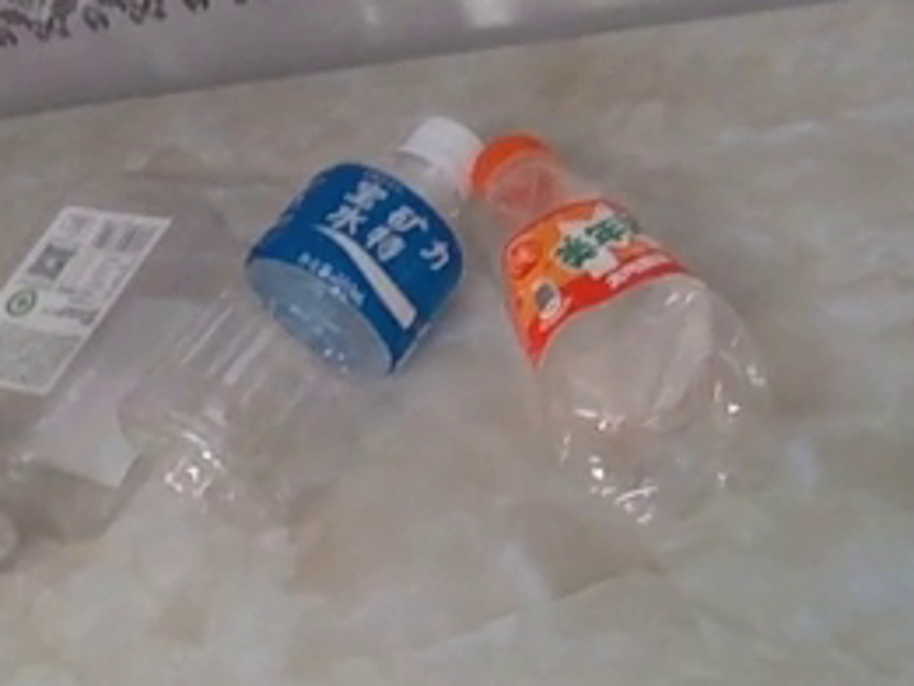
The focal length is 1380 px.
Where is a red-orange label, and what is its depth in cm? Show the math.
Pixel: (586, 253)
Endpoints: (509, 309), (636, 228)
Apparent size = sqrt((636 - 509)**2 + (309 - 228)**2) = 151 px
Real size ~ 4.4 cm
Distance from the camera = focal length * real size / apparent size = 1380 * 4.4 / 151 = 40.2 cm
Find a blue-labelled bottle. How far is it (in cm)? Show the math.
Pixel: (358, 264)
Endpoints: (316, 175), (450, 294)
Apparent size = sqrt((450 - 316)**2 + (294 - 175)**2) = 179 px
Real size ~ 6.1 cm
Distance from the camera = focal length * real size / apparent size = 1380 * 6.1 / 179 = 47.0 cm
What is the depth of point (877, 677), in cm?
34.2
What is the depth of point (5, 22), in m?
0.70
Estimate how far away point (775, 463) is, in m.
0.40
